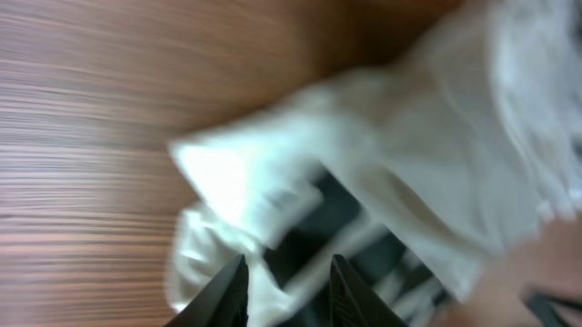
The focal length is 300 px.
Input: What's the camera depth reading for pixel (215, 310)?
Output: ~0.060 metres
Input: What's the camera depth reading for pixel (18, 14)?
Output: ~0.096 metres
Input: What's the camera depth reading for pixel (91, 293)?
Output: ~0.172 metres
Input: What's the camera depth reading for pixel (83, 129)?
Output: ~0.121 metres
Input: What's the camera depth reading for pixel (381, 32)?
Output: ~0.128 metres
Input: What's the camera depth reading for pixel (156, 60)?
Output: ~0.113 metres
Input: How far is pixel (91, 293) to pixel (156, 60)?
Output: ~0.146 metres
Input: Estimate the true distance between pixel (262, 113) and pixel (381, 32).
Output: ~0.063 metres
